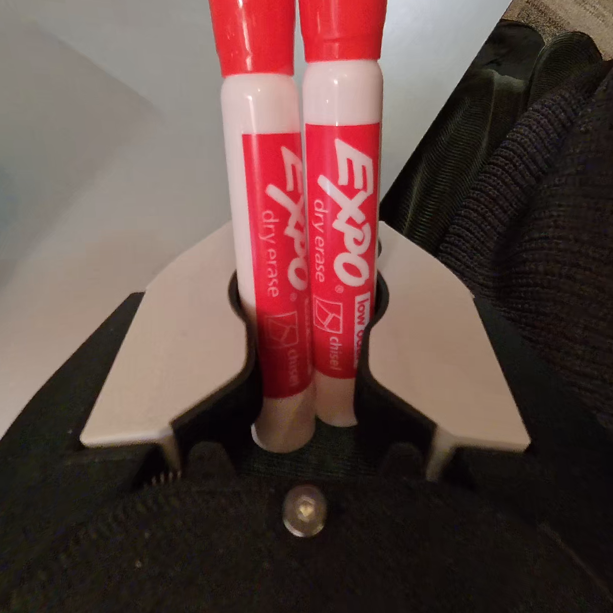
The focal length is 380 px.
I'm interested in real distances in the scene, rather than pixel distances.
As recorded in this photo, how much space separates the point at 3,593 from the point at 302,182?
0.253 feet

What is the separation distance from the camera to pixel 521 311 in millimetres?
167

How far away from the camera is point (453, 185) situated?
0.21m

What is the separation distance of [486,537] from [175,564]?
0.04 metres

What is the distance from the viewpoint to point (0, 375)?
0.15 meters

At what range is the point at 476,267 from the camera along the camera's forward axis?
186 mm

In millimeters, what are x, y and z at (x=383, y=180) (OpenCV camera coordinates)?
(39, -65, 180)

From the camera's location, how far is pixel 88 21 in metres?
0.16

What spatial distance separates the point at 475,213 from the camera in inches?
7.66

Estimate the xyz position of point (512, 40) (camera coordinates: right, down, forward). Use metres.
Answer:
(0.516, -0.670, 0.840)

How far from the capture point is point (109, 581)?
1.96 inches

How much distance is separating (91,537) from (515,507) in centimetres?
5.7

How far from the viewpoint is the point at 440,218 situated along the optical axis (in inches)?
8.12

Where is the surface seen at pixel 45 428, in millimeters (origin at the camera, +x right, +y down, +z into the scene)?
(-43, 19, 68)

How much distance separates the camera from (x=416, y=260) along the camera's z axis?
0.10 meters

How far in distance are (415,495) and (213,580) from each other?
0.03 m
